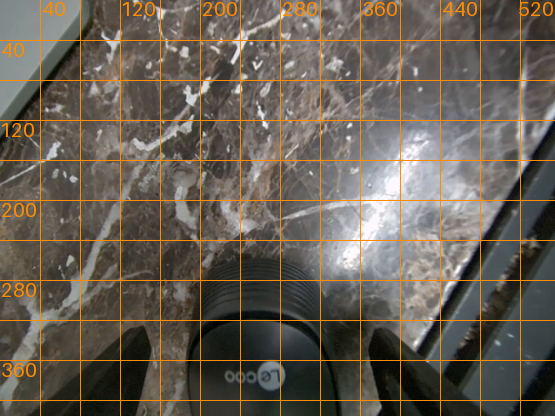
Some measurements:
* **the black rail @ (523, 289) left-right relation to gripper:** right
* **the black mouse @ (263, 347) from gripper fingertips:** 1.8 cm
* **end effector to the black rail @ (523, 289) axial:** 0.9 cm
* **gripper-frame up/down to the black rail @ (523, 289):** up 1.7 cm
